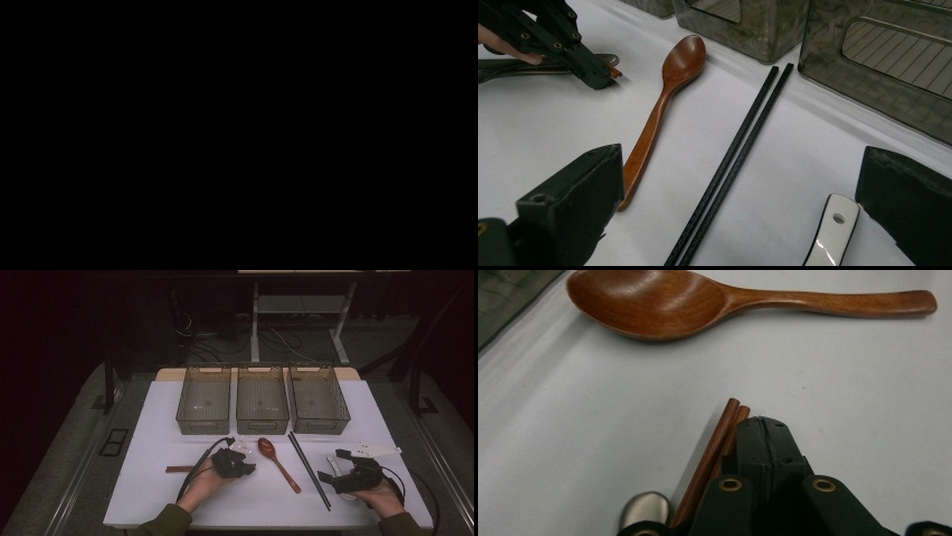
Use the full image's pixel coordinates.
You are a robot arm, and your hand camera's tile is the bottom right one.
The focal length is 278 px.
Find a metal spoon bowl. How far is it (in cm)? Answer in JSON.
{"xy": [646, 510], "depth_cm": 9.6}
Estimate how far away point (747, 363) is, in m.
0.130
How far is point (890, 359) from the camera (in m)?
0.139
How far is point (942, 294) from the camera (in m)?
0.162
